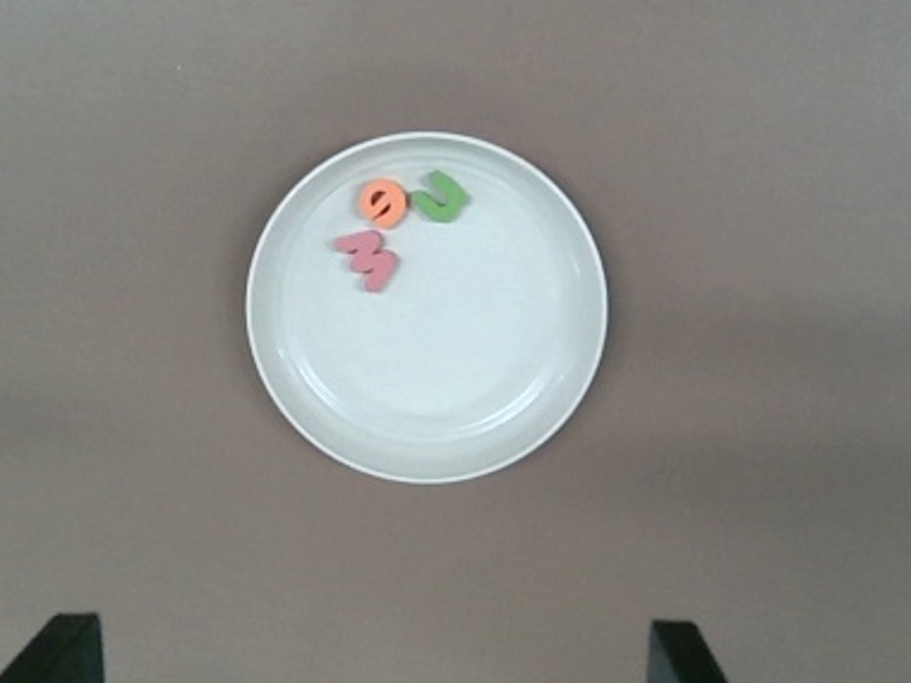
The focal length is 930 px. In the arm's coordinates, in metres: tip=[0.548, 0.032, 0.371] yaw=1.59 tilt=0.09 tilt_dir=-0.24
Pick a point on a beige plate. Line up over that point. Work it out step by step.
Beige plate: at (442, 375)
Where the gripper would land: (433, 278)
Offset right in the picture ≈ 0.005 m
Offset up in the picture ≈ -0.058 m
Picture right, in the arm's axes = (cos(yaw), sin(yaw)) = (cos(1.59), sin(1.59)) = (-0.019, 1.000)
Picture up, in the arm's axes = (-sin(yaw), cos(yaw)) = (-1.000, -0.019)
Move = offset right × picture right + offset up × picture up = 0.005 × (-0.019, 1.000) + (-0.058) × (-1.000, -0.019) = (0.058, 0.006) m
Target = tip + move = (0.548, 0.032) + (0.058, 0.006) = (0.606, 0.038) m
Distance to move = √(0.058² + 0.006²) = 0.058 m
Lined up to begin with (within 0.02 m)? 0.058 ≥ 0.02, so no
